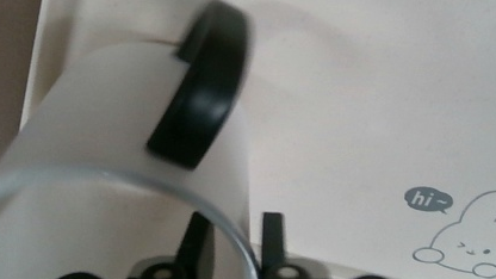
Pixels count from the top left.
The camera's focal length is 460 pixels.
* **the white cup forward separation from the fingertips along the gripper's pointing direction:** 2.2 centimetres
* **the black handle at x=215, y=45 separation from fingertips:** 7.8 centimetres
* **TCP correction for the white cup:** 6.6 centimetres to the left, 1.3 centimetres up
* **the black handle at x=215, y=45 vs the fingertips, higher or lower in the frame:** higher
